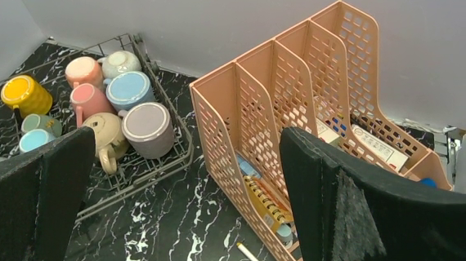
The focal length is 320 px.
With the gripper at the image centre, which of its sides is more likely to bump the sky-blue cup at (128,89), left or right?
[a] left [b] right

[a] left

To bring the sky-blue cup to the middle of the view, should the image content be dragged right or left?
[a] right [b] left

[a] right

